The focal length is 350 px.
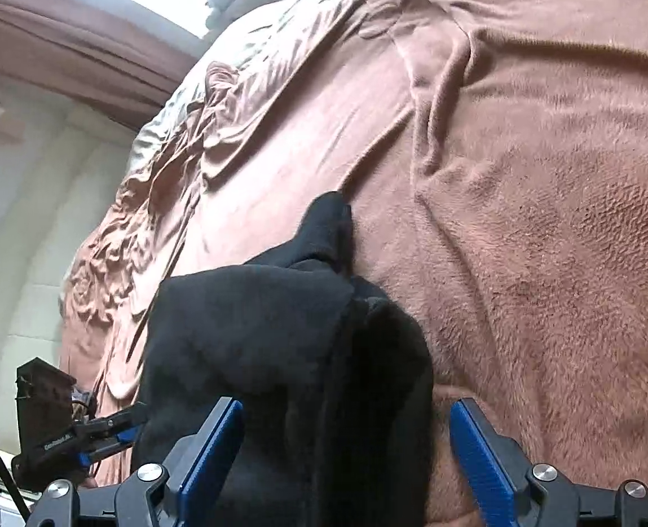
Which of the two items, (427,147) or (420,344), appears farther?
(427,147)

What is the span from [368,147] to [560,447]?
0.642 ft

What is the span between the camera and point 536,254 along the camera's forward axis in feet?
0.374

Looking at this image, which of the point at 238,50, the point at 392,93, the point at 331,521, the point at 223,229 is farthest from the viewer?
the point at 238,50

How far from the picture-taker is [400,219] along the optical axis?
0.181 m

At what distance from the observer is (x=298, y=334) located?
0.134 metres

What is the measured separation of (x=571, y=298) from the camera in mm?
97

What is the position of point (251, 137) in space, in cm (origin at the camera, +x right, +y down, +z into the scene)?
(-9.1, -15.8, 42.7)

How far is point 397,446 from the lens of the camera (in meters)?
0.114

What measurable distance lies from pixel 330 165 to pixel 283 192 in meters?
0.062

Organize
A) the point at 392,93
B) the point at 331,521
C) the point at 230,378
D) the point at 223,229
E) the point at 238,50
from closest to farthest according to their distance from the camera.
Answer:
1. the point at 331,521
2. the point at 230,378
3. the point at 392,93
4. the point at 223,229
5. the point at 238,50

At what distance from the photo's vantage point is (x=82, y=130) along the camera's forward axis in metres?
1.523

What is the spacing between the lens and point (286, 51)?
458 mm

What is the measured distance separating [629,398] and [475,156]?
0.128 metres

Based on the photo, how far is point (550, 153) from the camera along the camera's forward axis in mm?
127

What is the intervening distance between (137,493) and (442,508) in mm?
98

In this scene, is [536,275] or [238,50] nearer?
[536,275]

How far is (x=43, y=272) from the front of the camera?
1.174 m

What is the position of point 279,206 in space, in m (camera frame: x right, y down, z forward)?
(-0.037, -0.047, 0.293)

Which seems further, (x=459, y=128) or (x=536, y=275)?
(x=459, y=128)

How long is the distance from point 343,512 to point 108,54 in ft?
6.341

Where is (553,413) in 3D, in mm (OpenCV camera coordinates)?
(69, 43, 85)

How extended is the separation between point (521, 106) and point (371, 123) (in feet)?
0.365
